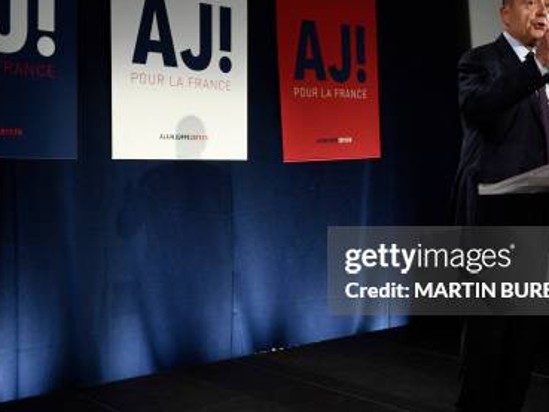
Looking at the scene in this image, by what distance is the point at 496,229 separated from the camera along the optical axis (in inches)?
92.7

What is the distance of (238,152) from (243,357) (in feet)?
3.33

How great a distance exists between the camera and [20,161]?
312 cm

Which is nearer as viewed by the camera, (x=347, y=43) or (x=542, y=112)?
(x=542, y=112)

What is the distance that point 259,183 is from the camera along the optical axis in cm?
393

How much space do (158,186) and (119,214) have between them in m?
0.24

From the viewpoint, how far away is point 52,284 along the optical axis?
3235mm

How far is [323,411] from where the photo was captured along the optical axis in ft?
10.1

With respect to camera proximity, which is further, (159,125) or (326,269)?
(326,269)

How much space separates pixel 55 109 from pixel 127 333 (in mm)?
1048

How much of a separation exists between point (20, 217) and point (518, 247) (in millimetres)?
1926

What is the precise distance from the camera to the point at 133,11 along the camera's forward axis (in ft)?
11.0

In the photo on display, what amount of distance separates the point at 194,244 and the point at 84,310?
2.03 feet

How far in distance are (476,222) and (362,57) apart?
2.13m

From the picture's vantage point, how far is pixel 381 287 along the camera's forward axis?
4.63 meters

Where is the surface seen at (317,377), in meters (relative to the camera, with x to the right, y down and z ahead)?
(0.19, 0.77, 3.56)

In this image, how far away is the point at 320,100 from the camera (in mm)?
4115

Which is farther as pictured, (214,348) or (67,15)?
(214,348)

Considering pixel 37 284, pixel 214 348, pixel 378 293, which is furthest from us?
pixel 378 293

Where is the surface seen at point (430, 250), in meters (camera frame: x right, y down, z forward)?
(0.98, 0.28, 4.93)

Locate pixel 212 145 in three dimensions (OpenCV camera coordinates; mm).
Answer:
(-298, -290, 3685)

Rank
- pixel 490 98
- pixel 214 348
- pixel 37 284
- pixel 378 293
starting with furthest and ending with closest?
pixel 378 293
pixel 214 348
pixel 37 284
pixel 490 98

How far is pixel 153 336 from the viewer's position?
141 inches
